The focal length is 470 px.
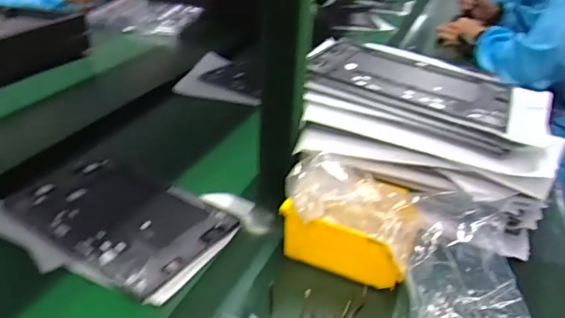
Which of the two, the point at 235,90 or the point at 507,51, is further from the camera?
the point at 507,51

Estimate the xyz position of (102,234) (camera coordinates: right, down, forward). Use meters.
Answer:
(-0.210, 0.088, 0.555)

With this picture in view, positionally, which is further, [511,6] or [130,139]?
[511,6]

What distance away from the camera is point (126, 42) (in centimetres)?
122.0

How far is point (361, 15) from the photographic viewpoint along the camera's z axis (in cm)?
154.1

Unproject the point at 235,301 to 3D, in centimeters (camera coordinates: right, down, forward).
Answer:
(-4.8, 14.3, 47.6)

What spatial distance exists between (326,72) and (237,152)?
188 millimetres

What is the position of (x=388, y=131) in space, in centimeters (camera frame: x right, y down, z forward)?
(13.2, -3.5, 58.7)

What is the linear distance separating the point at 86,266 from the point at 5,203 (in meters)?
0.169

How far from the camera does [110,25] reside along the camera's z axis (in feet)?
4.039

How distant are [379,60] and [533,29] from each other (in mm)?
577

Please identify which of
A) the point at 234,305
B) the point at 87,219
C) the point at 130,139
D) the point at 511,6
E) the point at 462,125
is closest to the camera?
the point at 234,305

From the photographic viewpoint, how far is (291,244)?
52.6cm

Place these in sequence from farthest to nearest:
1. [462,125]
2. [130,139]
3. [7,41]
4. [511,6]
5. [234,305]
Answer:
1. [511,6]
2. [7,41]
3. [130,139]
4. [462,125]
5. [234,305]

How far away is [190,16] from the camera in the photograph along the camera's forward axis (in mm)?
1320

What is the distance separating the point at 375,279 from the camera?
1.629 ft

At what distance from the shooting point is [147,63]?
1.241m

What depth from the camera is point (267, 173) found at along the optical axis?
1.856 ft

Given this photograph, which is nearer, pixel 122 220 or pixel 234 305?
pixel 234 305

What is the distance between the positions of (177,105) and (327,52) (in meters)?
0.270

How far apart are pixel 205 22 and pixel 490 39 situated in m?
0.819

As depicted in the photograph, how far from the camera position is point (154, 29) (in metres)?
1.249

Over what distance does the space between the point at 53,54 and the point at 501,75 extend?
97.7 centimetres
